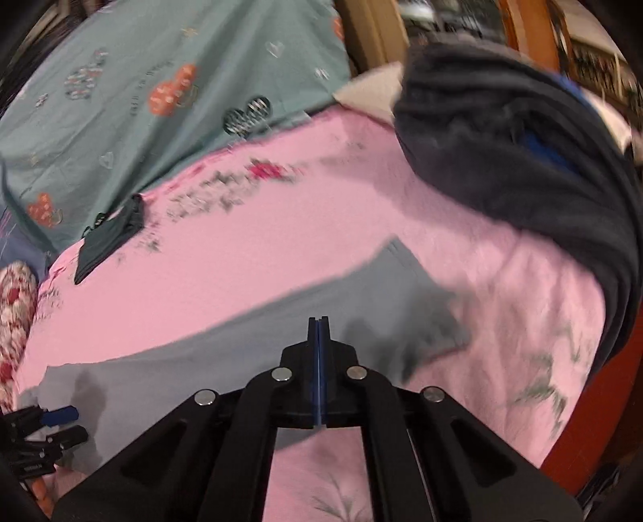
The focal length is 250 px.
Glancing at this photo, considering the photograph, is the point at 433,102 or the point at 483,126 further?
the point at 433,102

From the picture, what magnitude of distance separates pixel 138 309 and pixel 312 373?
28.4cm

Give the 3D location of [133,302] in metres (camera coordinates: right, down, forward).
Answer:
(-0.250, 0.055, 0.265)

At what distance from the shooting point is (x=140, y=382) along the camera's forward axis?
6.44 inches

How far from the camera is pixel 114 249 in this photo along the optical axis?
1.327ft

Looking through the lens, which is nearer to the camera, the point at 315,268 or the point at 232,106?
the point at 315,268

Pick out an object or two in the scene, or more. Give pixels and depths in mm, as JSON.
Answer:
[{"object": "pants", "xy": [361, 305], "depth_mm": 175}]

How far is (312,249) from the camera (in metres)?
0.255

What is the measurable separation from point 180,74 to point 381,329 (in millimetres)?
697

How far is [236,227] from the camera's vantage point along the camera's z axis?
32.3 centimetres

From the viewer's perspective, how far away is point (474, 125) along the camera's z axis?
8.42 inches

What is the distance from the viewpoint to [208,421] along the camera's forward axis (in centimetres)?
5.5

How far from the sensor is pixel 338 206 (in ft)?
1.027

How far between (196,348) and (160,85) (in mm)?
652

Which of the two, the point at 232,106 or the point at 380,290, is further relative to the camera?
the point at 232,106

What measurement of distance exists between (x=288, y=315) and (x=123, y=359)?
0.198 metres

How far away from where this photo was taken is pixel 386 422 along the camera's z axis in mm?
55

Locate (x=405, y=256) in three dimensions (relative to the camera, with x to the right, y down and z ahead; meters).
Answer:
(0.074, -0.004, 0.202)
